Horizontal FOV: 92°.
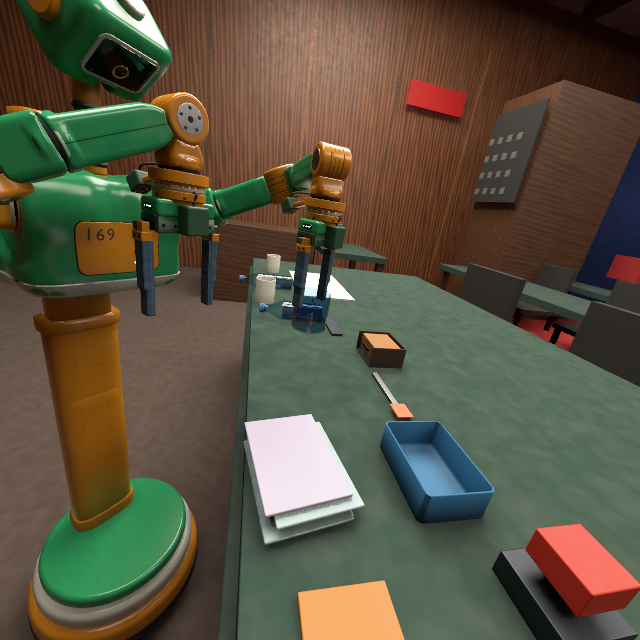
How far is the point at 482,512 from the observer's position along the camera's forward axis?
17.19 inches

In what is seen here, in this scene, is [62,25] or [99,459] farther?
[99,459]

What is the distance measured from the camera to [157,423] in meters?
1.559

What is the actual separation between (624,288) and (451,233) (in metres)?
2.854

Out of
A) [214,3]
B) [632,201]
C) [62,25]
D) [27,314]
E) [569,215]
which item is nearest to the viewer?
[62,25]

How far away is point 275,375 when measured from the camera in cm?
72.7

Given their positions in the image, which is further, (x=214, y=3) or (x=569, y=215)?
(x=214, y=3)

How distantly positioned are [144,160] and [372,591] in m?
5.076

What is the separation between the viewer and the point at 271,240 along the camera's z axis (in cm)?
332.6

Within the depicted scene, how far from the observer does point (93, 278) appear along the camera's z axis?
0.521 m

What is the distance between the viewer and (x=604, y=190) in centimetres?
337.3

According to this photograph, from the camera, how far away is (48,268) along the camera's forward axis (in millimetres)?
469

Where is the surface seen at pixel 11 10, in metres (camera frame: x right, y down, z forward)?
(-3.392, -3.403, 3.355)

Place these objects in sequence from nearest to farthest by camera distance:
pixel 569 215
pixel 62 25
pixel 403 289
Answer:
pixel 62 25 → pixel 403 289 → pixel 569 215

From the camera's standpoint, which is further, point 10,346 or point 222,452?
point 10,346

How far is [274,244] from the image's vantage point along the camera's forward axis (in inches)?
131.79

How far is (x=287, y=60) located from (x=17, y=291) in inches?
161.35

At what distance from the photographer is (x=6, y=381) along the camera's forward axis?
168.4 cm

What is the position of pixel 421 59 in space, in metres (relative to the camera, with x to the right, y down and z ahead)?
(1.419, -3.642, 4.265)

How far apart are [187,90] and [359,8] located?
8.041ft

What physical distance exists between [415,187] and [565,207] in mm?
2127

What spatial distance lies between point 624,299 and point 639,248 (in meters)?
3.277

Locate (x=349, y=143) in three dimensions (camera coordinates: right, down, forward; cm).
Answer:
(43.3, -259.2, 448.1)
